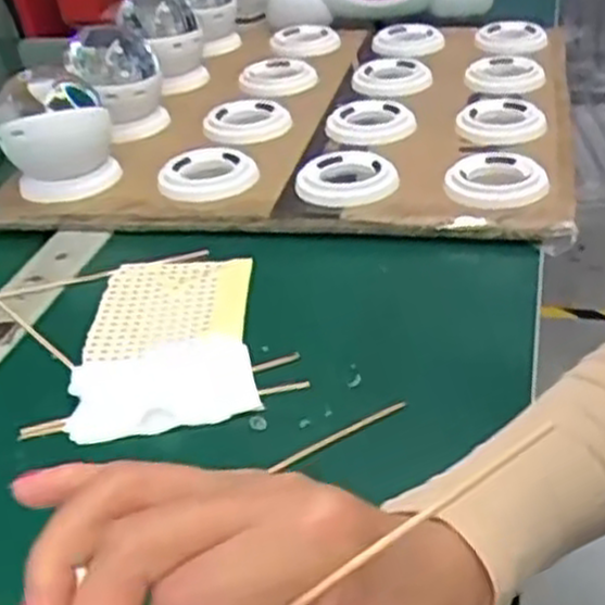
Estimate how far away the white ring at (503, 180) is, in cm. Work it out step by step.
Edge pixels: (444, 180), (549, 181)
True size ≈ 7.4 cm
Apparent size = √((549 − 444)² + (181 − 180)²) = 105 px
Focal length ≈ 860 px
Distance from the camera = focal length × true size ÷ apparent size = 860 × 7.4 ÷ 105 = 60.6 cm
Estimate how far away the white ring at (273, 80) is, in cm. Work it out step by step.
Edge pixels: (238, 78), (318, 77)
True size ≈ 7.5 cm
Apparent size = √((318 − 238)² + (78 − 77)²) = 80 px
Distance from the camera = focal length × true size ÷ apparent size = 860 × 7.5 ÷ 80 = 80.6 cm
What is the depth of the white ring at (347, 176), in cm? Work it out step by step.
Edge pixels: (294, 185), (398, 173)
True size ≈ 7.5 cm
Apparent size = √((398 − 294)² + (185 − 173)²) = 105 px
Distance from the camera = focal length × true size ÷ apparent size = 860 × 7.5 ÷ 105 = 61.4 cm
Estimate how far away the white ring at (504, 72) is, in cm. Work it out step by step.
Edge pixels: (464, 75), (545, 75)
True size ≈ 7.3 cm
Apparent size = 545 − 464 = 81 px
Distance from the camera = focal length × true size ÷ apparent size = 860 × 7.3 ÷ 81 = 77.5 cm
